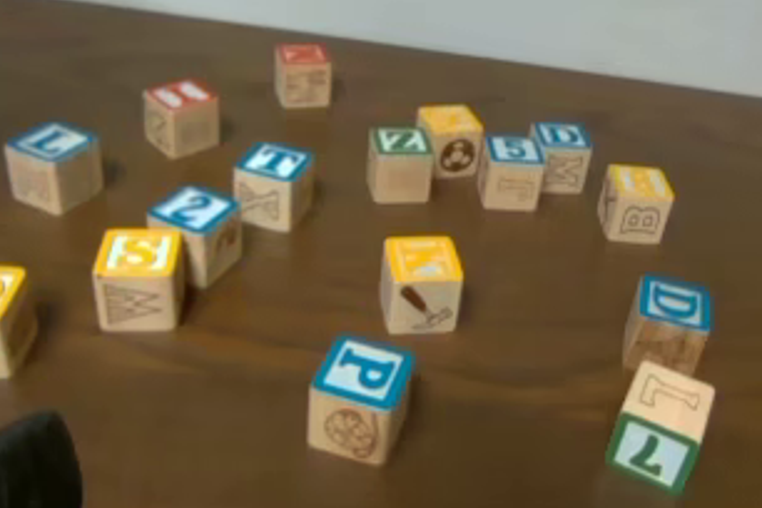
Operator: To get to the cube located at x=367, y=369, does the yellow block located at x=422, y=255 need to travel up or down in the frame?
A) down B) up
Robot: A)
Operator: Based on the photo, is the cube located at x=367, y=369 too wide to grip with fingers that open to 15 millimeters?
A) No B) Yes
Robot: B)
